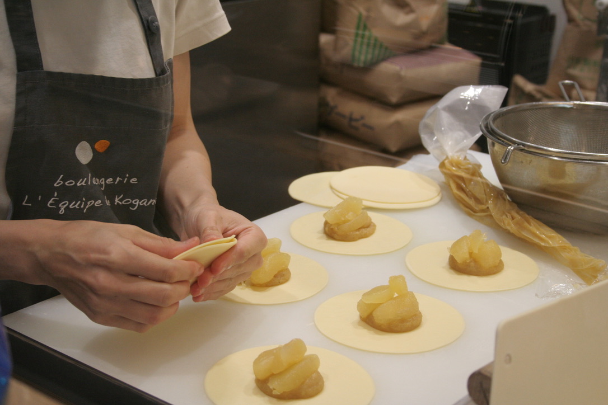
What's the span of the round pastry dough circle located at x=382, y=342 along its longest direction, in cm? It measures roughly 12.5 centimeters.
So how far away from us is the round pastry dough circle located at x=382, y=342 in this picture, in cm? Close to 71.0 centimeters.
